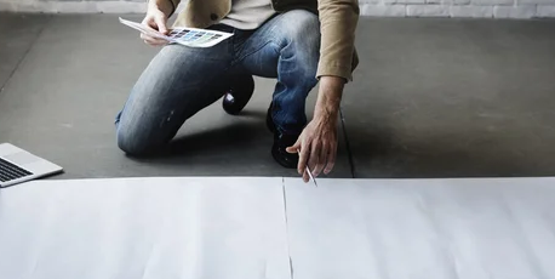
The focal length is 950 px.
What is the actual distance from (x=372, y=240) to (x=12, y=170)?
0.93 meters

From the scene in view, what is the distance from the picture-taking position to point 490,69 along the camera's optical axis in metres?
3.24

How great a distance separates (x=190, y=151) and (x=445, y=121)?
0.77 meters

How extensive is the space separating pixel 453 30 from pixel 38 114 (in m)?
1.65

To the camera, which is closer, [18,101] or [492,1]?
[18,101]

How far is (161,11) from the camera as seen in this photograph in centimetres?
242

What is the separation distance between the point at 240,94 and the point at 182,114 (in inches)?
11.2

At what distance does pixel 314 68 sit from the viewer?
240cm

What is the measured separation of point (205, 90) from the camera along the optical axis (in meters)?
2.52

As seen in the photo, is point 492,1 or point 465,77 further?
point 492,1

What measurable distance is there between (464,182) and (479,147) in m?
0.28

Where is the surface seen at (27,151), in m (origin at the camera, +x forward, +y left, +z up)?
(2.53, 0.67, -0.03)

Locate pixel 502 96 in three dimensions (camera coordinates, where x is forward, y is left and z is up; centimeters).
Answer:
(301, -71, 14)

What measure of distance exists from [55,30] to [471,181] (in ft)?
5.96

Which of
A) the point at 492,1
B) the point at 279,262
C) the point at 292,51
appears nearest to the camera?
the point at 279,262

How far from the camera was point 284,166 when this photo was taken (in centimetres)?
246

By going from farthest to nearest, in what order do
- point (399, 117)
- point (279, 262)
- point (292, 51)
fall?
point (399, 117), point (292, 51), point (279, 262)

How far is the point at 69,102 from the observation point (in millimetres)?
2887

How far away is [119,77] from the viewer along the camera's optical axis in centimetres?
311

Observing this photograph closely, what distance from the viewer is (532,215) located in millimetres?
2210

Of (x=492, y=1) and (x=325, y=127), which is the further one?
(x=492, y=1)

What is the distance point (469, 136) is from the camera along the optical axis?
270 cm

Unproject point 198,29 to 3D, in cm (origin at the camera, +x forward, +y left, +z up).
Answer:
(236, 20, 27)
